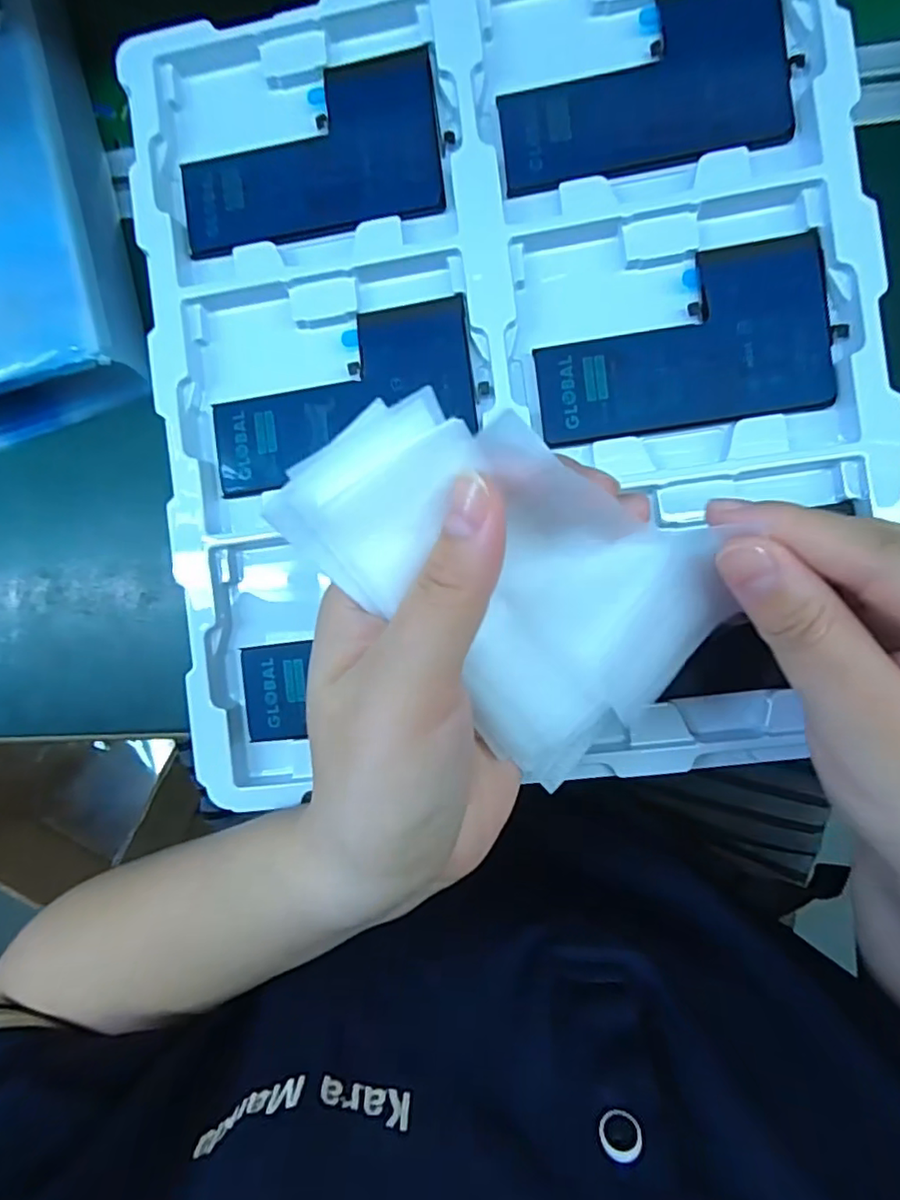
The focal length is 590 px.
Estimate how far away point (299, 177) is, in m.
0.244
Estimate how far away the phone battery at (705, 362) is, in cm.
22.8
